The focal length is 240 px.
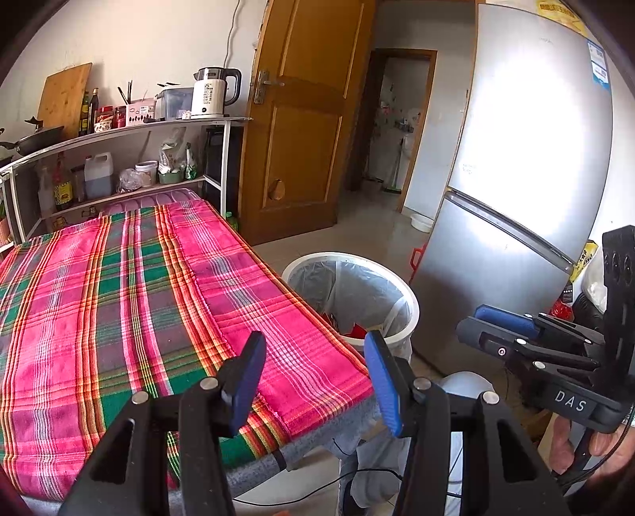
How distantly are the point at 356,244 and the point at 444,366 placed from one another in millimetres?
1057

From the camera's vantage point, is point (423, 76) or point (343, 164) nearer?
point (343, 164)

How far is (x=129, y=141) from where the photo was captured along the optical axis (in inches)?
34.43

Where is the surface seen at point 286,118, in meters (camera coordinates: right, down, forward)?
(-0.141, -0.801, 1.085)

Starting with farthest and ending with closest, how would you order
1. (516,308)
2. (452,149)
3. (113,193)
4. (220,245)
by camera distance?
(452,149) → (113,193) → (516,308) → (220,245)

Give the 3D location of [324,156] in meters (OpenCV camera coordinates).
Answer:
(0.066, -0.725, 1.408)

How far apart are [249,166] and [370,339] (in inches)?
47.35

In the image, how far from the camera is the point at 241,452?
134mm

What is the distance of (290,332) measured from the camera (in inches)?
9.92

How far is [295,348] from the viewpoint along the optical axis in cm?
23.8

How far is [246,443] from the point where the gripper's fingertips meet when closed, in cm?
10.1

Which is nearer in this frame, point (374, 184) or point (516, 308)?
point (516, 308)

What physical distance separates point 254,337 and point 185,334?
0.156 meters

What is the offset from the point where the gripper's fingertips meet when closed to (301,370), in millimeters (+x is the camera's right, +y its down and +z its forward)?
(-11, 56, 83)

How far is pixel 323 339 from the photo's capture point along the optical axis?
25.2 cm

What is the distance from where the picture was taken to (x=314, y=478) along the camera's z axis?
0.467 meters

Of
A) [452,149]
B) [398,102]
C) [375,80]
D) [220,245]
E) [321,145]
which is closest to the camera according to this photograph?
[220,245]

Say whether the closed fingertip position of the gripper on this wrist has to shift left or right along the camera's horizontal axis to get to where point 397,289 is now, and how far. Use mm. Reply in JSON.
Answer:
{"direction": "right", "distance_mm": 163}

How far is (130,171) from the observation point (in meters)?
0.875

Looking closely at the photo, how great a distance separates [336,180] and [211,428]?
66.91 inches

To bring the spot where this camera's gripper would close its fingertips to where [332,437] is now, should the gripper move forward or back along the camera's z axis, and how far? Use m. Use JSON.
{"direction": "forward", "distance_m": 0.053}

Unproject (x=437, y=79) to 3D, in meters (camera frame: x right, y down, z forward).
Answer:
(1.245, -1.950, 1.647)

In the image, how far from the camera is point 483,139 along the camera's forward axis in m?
0.495

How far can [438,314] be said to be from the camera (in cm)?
76.7

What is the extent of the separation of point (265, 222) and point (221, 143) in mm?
545

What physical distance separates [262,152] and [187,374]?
1.175m

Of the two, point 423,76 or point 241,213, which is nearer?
point 241,213
